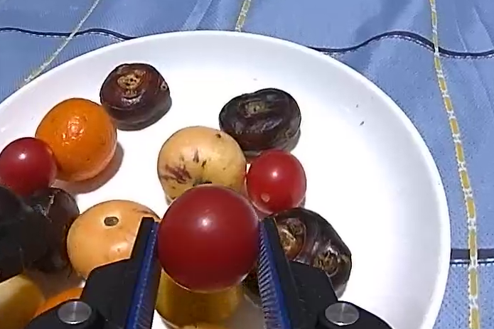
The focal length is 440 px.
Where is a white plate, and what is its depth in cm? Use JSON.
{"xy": [370, 170], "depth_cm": 20.9}
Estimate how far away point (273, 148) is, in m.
0.220
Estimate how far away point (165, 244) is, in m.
0.109
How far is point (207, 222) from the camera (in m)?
0.107
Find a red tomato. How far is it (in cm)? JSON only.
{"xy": [208, 231], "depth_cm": 10.6}
